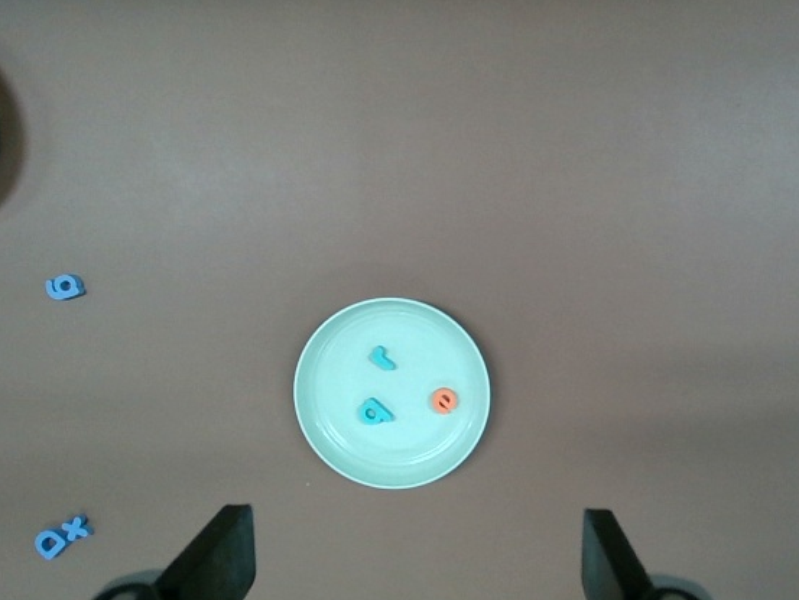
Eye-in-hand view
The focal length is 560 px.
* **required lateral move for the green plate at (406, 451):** left
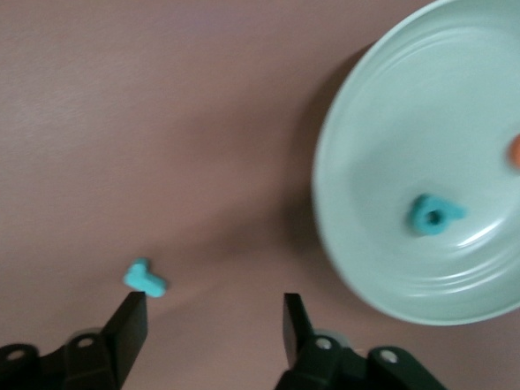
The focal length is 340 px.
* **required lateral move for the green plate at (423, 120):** right
